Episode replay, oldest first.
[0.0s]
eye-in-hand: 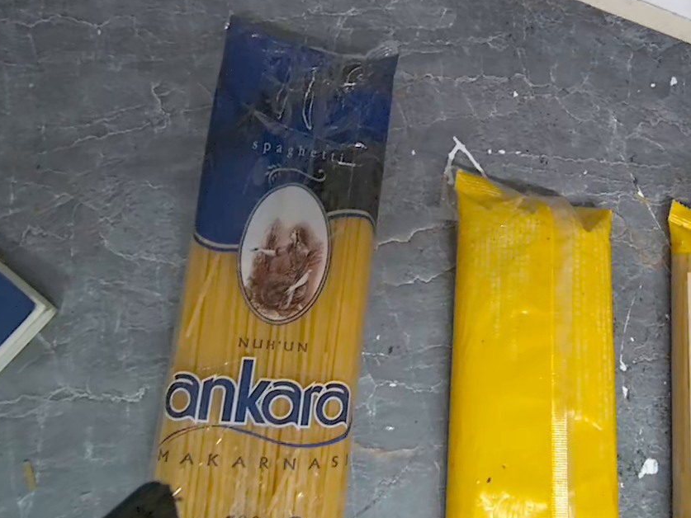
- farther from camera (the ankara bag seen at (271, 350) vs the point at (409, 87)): The point at (409, 87)
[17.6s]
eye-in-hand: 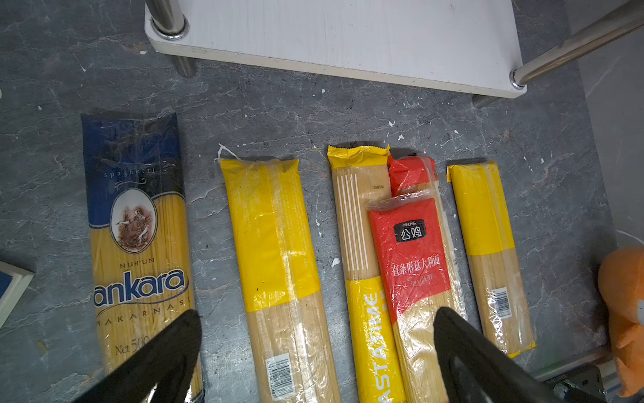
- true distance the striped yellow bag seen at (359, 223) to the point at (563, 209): 44.4 cm
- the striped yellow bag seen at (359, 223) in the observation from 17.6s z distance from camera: 29.4 cm
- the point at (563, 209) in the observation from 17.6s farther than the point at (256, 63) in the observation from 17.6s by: 21.6 cm
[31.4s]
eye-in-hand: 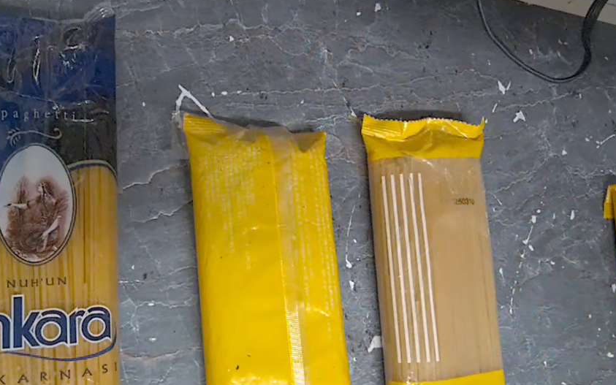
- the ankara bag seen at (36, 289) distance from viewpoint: 21.9 cm
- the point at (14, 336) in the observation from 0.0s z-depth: 24.9 cm
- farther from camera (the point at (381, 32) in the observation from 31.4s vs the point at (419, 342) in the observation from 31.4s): The point at (381, 32) in the observation from 31.4s
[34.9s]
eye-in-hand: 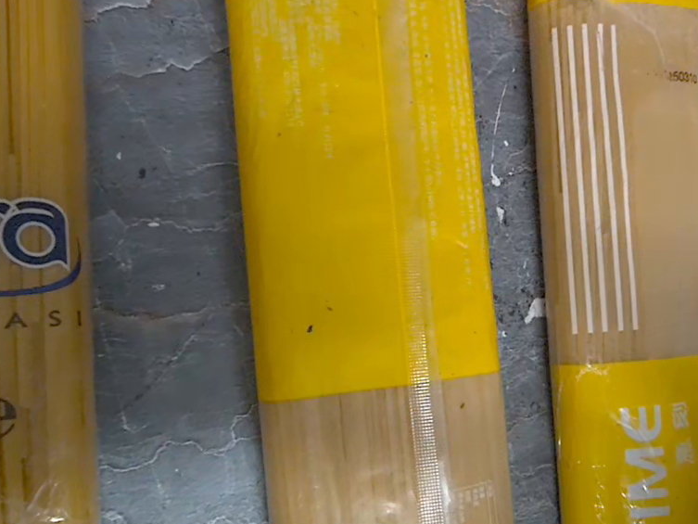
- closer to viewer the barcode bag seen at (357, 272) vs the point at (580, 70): The barcode bag seen at (357, 272)
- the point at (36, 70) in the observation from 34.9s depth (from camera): 17.6 cm
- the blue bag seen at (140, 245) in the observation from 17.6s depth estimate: 21.7 cm
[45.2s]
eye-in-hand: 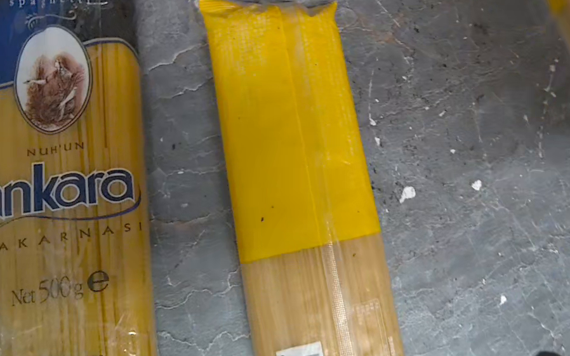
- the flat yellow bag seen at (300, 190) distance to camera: 24.6 cm
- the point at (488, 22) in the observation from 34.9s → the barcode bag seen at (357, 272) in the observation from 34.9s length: 12.0 cm
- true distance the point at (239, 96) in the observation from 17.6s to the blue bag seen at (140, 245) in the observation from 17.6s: 18.6 cm
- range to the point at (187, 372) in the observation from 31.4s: 26.8 cm
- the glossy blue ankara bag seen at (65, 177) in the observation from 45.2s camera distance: 22.7 cm
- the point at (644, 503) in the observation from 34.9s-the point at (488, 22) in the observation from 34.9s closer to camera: The point at (644, 503) in the observation from 34.9s
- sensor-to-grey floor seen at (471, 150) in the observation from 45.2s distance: 28.9 cm
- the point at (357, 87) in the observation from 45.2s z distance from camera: 28.6 cm
